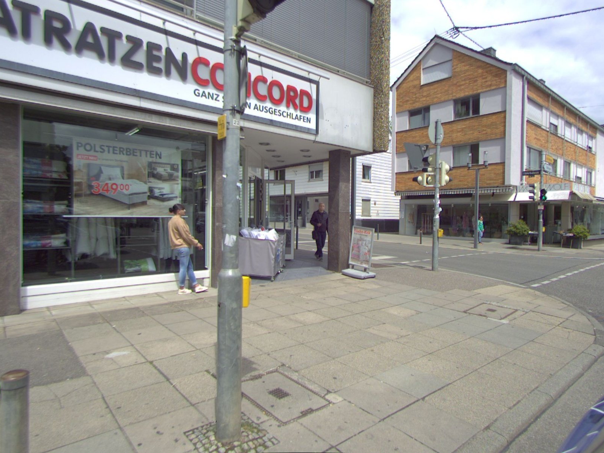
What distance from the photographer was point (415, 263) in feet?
37.1

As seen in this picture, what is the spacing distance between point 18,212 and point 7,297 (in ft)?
3.54

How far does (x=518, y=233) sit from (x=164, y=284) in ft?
66.7

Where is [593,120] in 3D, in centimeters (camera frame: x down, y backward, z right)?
(-860, -3145, 2453)

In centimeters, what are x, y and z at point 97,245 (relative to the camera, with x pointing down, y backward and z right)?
(33, -670, -365)

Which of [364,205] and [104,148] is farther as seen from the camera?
[364,205]

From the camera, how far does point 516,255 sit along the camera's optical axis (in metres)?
14.7

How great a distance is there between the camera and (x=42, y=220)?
608cm

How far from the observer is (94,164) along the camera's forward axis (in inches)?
230

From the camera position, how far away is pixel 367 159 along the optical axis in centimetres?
3159

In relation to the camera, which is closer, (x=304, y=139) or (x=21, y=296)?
(x=21, y=296)

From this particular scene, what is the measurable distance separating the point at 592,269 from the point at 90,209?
1319cm

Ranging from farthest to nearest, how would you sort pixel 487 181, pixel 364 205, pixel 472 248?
pixel 364 205 → pixel 487 181 → pixel 472 248

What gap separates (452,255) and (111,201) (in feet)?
40.8

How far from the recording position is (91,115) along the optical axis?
559cm

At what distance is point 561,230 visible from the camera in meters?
20.9

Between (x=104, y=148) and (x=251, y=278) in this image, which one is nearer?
(x=104, y=148)

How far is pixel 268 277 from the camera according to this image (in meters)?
7.99

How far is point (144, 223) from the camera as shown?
28.7 ft

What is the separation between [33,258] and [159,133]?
339 centimetres

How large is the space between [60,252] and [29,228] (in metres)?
1.37

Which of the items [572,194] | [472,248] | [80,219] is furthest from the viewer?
[572,194]

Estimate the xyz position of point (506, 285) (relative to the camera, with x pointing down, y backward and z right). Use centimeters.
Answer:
(120, -796, 434)
